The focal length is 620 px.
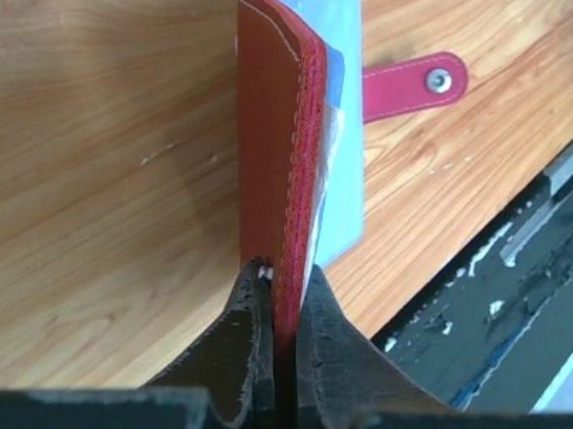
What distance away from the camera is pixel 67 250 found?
0.178m

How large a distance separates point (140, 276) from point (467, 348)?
19.2 cm

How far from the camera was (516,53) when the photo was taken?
318 mm

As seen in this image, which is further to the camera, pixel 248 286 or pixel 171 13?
pixel 171 13

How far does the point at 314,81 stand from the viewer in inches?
3.64

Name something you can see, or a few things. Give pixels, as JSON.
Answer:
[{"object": "card holder", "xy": [268, 127]}]

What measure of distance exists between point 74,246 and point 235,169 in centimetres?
6.0

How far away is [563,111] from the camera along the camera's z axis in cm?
35.7

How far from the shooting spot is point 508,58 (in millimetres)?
313

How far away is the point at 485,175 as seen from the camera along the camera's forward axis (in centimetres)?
31.2

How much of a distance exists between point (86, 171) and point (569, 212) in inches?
12.04

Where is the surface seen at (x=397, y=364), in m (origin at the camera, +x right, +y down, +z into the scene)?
(0.051, 0.069, 0.283)

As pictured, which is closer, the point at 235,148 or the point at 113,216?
the point at 113,216

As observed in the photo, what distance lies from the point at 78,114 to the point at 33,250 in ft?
0.133

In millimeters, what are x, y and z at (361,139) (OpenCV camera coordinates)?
(28, -28, 227)

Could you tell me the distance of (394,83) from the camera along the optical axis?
240 millimetres

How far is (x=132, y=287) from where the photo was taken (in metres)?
0.192

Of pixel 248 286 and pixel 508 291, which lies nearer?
pixel 248 286
